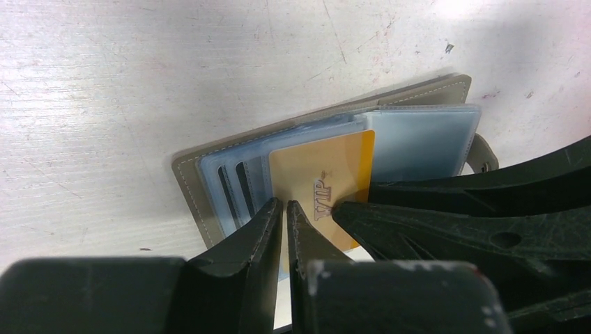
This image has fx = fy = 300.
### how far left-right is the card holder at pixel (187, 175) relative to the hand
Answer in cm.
That's 4.3 cm left.

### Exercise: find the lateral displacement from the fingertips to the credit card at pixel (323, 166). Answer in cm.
It's 1.9 cm right.

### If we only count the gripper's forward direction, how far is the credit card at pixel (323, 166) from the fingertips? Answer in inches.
Around 0.6 in to go.

